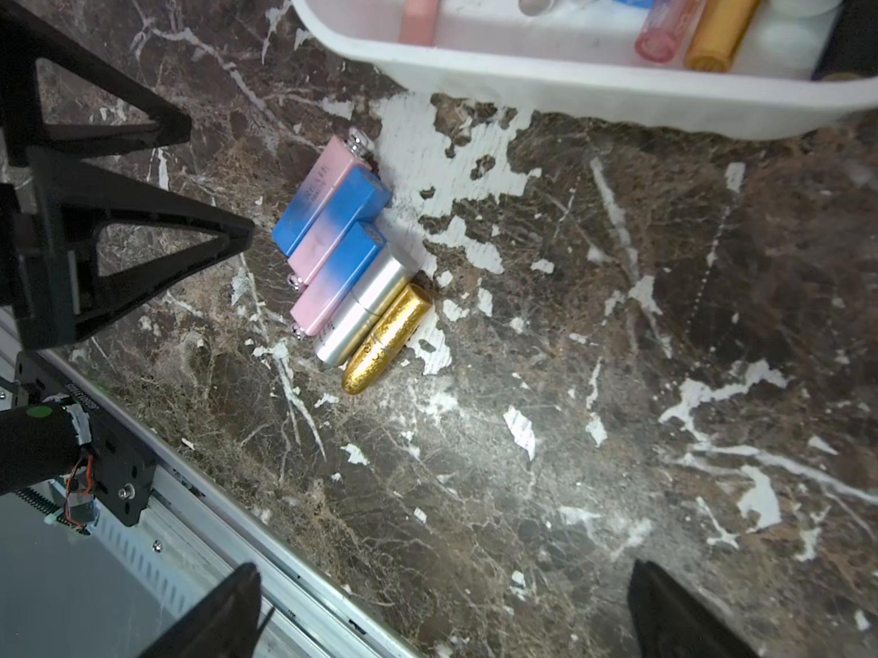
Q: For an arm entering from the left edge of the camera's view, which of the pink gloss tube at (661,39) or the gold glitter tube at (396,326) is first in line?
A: the gold glitter tube
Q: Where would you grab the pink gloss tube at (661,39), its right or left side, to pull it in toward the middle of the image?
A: left
